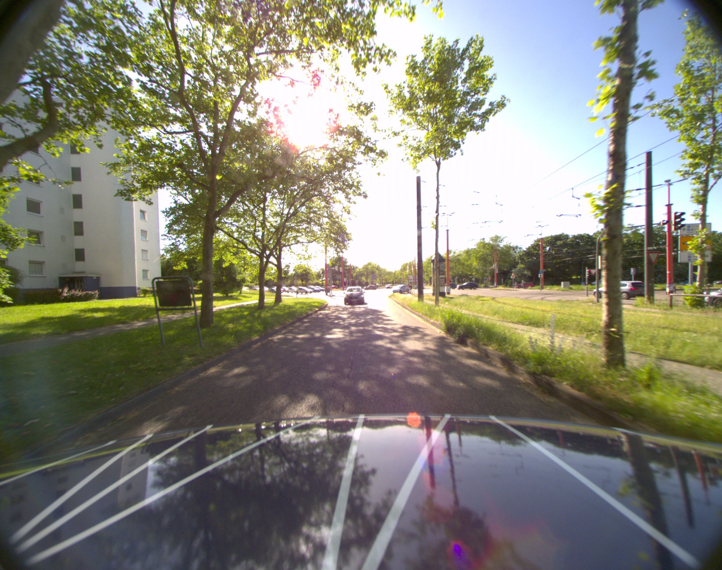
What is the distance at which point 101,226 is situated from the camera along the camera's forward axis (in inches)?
1023

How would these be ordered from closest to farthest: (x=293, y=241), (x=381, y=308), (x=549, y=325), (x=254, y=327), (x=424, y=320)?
(x=549, y=325), (x=254, y=327), (x=424, y=320), (x=381, y=308), (x=293, y=241)

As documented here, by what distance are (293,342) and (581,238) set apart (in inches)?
3173

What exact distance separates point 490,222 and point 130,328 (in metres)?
19.2

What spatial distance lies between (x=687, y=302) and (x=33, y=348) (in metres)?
25.4

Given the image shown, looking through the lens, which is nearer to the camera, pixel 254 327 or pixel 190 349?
pixel 190 349

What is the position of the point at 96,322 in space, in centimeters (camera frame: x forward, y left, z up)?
(1154, 1210, -157)

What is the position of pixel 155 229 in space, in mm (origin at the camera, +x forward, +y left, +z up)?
(37439, 30578, 8659)

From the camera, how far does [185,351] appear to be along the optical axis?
243 inches

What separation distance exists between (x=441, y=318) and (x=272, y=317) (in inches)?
323

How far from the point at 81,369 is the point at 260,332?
414 cm

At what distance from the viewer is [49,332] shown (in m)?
9.16

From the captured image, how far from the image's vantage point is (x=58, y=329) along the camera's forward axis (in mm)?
9660

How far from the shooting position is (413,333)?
28.3 feet

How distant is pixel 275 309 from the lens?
17.7 m

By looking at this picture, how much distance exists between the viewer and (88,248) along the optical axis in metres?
25.9

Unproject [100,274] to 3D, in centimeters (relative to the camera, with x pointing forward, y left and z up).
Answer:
(2610, 2701, 133)

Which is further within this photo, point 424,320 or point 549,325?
point 424,320

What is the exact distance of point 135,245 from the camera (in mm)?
28452

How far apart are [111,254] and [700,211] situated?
4367cm

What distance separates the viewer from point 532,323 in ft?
28.5

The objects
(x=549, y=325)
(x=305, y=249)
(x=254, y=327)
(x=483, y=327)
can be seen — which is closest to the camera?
(x=483, y=327)
